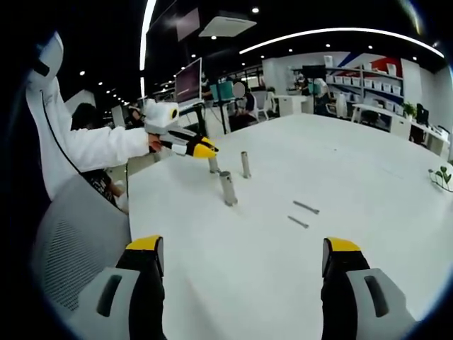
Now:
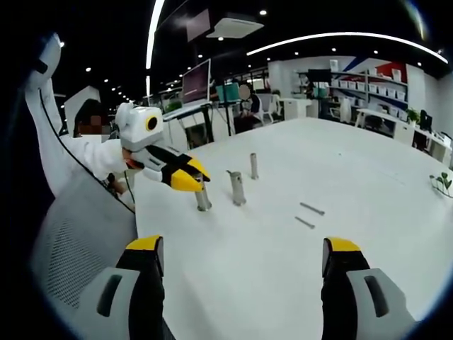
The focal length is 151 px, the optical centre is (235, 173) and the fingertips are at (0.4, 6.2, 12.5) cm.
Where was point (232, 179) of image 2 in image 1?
[222, 179]
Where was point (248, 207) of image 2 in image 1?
[240, 207]
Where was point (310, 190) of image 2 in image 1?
[304, 188]
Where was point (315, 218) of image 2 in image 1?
[309, 217]
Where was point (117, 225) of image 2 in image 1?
[112, 228]
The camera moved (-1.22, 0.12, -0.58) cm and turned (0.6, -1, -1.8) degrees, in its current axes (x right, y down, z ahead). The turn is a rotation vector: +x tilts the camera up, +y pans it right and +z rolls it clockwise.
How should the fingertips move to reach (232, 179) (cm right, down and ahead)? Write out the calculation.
Same point in image 1: (222, 179)
Lens distortion: small
With the camera's turn undone = (222, 179) rotated by (-0.6, 1, 1.8) degrees = (224, 180)
Shift in x = 224 - 232 = -8 px, too small to triangulate
Estimated depth ≈ 26.0 cm
Right of the camera = (x - centre x) · depth / focal length = (232 - 235) · 26.0 / 151 = -0.5 cm
Down from the camera = (y - centre y) · depth / focal length = (179 - 173) · 26.0 / 151 = 1.0 cm
Offset = (right, down, depth) - fingertips = (-0.5, 1.0, 26.0) - (0.4, 6.2, 12.5) = (-0.9, -5.2, 13.5) cm
Between the fingers? no
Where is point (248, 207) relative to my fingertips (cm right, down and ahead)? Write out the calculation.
Same point in image 1: (240, 207)
Lens distortion: small
With the camera's turn undone = (240, 207) rotated by (-0.6, 1, 1.8) degrees = (242, 209)
Shift in x = 242 - 248 = -6 px, too small to triangulate
Estimated depth ≈ 27.8 cm
Right of the camera ≈ 2.3 cm
Down from the camera ≈ 6.4 cm
Offset = (right, down, depth) - fingertips = (2.3, 6.4, 27.8) - (0.4, 6.2, 12.5) = (1.9, 0.2, 15.3) cm
Between the fingers? no
